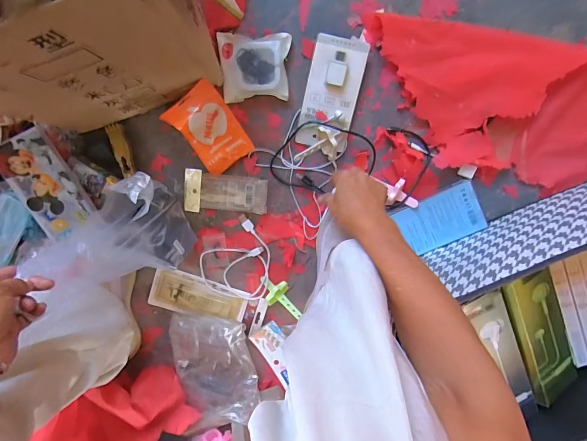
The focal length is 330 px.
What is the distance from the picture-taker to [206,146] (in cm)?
55.0

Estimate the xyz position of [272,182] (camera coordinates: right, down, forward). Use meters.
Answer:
(-0.036, -0.064, 0.556)

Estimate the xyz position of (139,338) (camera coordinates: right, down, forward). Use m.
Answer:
(-0.278, 0.212, 0.596)

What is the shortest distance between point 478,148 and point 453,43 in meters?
0.16

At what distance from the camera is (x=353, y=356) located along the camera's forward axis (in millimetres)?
283

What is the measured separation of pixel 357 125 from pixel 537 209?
0.976ft

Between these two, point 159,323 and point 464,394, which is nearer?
point 464,394

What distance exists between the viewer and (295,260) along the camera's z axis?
568 mm

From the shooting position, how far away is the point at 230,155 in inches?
21.33

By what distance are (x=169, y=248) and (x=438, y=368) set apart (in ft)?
1.34

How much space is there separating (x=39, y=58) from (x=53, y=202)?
10.68 inches

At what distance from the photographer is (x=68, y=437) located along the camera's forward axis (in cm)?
52.3

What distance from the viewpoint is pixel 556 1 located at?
483 mm

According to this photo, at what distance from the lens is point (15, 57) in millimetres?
309

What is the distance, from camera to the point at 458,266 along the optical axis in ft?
1.44

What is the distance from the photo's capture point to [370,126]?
53.5 centimetres

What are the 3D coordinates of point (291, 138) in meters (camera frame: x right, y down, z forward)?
(-0.003, -0.135, 0.541)

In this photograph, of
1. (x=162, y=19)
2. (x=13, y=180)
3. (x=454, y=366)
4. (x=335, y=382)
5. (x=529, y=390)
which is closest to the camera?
(x=335, y=382)

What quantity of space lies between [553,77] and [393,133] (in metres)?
0.24

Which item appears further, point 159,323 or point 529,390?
point 159,323

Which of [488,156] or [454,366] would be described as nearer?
[454,366]

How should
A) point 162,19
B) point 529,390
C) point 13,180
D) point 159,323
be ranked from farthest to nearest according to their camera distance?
point 159,323 → point 13,180 → point 529,390 → point 162,19

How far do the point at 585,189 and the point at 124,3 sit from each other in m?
0.63
